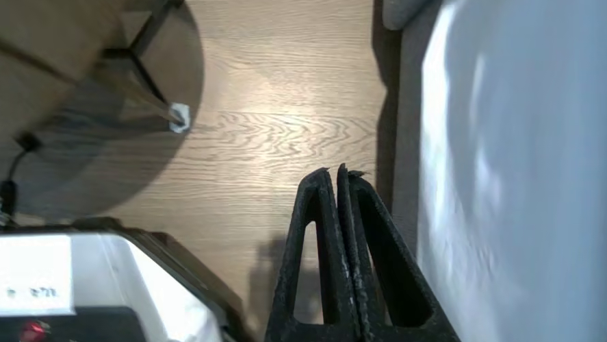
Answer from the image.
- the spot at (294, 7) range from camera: 78.6 centimetres
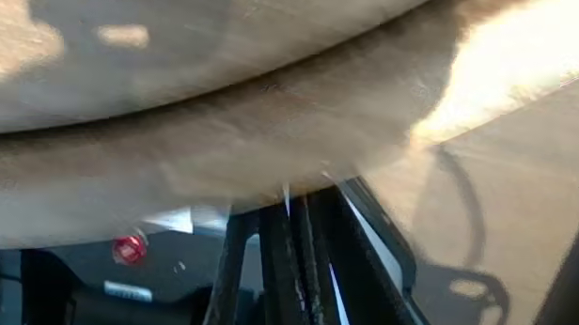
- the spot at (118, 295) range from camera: 55.3 centimetres
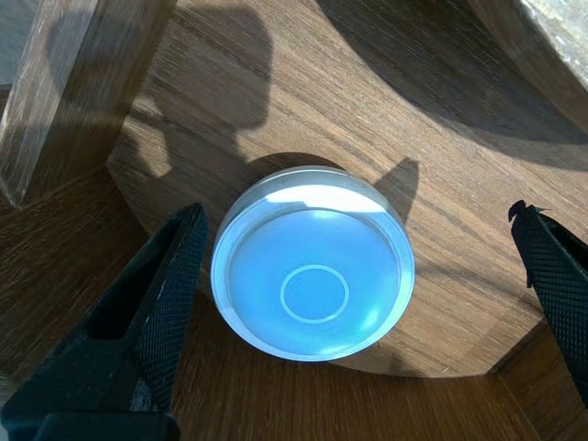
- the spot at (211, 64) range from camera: 17.0 centimetres
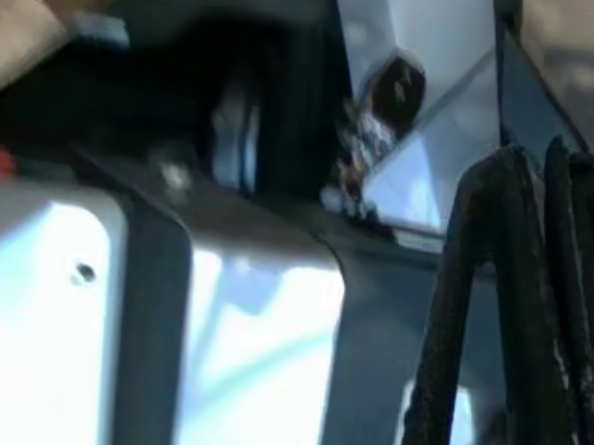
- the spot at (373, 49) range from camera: 59.1 centimetres
